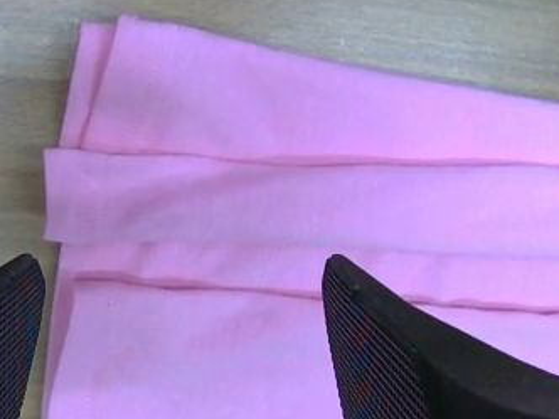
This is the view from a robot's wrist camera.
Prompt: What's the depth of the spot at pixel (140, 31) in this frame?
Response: 21.5 centimetres

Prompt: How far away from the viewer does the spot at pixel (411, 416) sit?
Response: 9.0 centimetres

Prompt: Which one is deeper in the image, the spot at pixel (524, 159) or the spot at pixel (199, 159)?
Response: The spot at pixel (524, 159)

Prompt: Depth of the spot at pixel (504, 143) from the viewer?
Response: 27.2 centimetres

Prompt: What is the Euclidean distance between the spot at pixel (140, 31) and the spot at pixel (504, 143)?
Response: 15.1 centimetres

